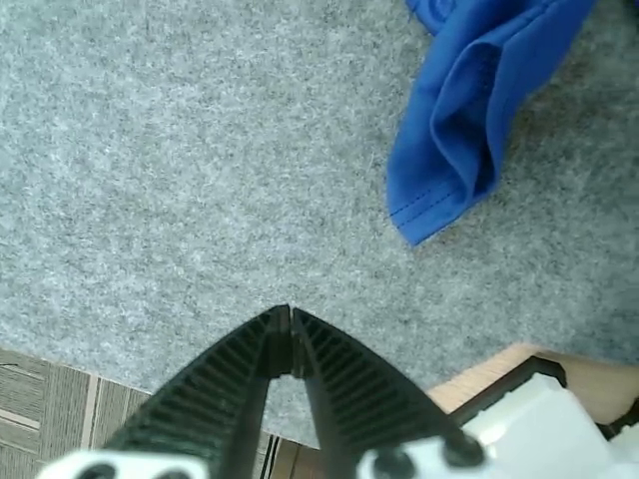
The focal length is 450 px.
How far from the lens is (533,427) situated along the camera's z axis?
193 mm

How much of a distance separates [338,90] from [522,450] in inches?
6.75

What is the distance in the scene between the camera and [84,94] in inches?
7.96

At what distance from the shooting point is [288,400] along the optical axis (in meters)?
0.232

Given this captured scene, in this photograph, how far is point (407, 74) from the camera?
0.182m

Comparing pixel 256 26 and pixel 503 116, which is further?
pixel 256 26

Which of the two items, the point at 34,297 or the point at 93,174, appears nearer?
the point at 93,174

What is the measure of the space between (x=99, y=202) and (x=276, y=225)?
8.6cm

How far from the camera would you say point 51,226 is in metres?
0.223

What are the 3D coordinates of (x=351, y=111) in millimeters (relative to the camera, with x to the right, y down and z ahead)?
(14, -54, 189)

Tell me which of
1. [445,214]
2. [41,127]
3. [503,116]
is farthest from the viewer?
[41,127]

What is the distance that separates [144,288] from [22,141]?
0.089 meters

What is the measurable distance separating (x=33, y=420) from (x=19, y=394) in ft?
0.243

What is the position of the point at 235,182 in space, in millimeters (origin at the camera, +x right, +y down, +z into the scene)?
(-37, -26, 204)

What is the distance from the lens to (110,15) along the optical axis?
0.628ft

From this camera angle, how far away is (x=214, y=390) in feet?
0.302

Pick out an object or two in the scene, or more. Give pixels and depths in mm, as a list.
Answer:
- grey mat (151,151): 205 mm

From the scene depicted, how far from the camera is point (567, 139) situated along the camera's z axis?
180mm
